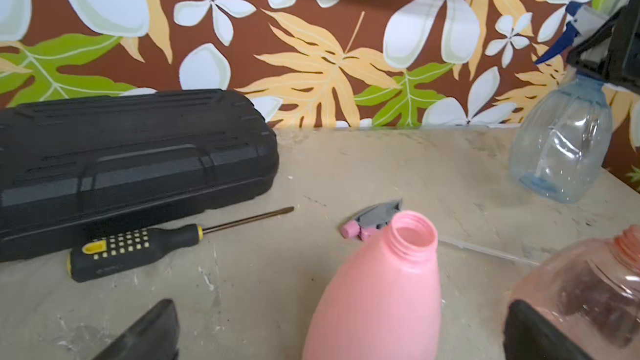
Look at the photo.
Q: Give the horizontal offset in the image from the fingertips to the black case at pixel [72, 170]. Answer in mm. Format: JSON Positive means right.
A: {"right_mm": -210}
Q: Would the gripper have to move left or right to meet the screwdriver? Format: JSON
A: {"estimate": "left"}
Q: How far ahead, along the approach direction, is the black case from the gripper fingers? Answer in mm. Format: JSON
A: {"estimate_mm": 154}
